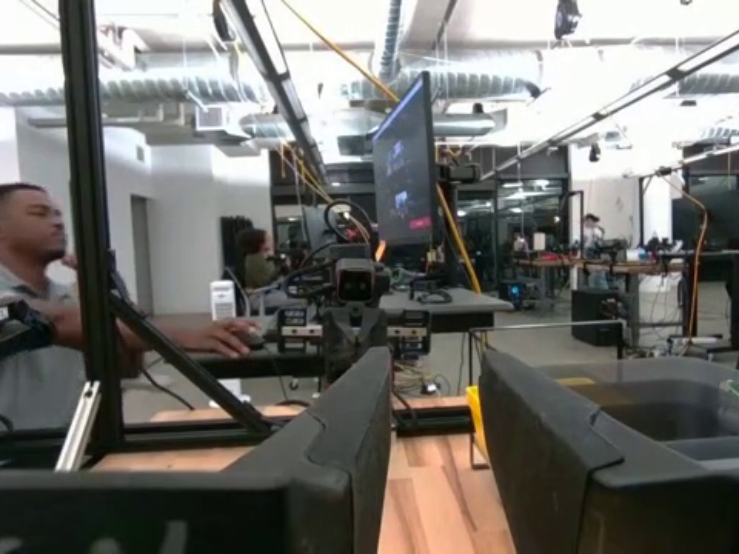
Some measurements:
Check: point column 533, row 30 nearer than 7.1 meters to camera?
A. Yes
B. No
A. Yes
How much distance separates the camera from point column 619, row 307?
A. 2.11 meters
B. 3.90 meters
B. 3.90 meters
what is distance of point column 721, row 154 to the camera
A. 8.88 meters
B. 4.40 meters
B. 4.40 meters
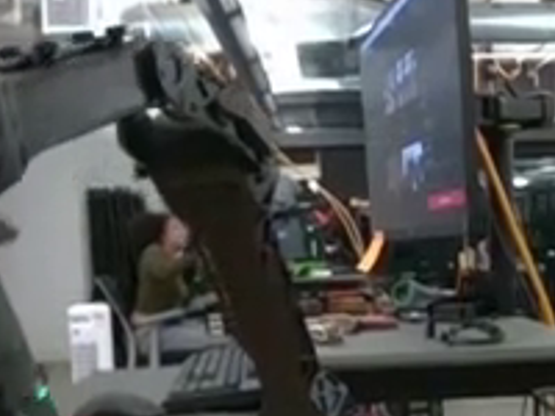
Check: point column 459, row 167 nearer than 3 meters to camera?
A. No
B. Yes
B. Yes
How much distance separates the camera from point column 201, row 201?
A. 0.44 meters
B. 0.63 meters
B. 0.63 meters
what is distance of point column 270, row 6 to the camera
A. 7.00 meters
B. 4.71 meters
B. 4.71 meters
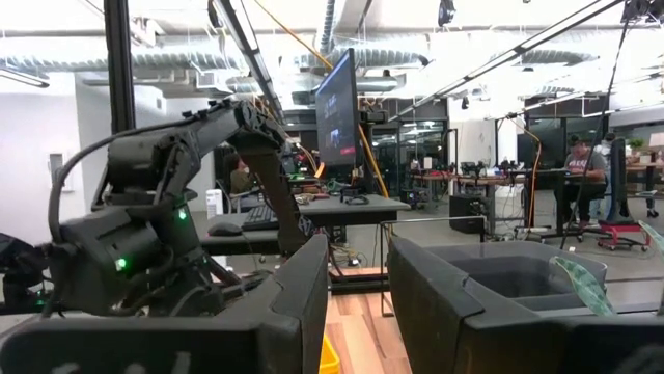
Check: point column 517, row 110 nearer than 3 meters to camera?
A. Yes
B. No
B. No
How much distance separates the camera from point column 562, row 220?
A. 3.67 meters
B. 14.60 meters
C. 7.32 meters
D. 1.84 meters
A. 3.67 meters
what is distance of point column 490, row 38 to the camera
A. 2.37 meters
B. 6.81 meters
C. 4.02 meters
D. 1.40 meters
C. 4.02 meters
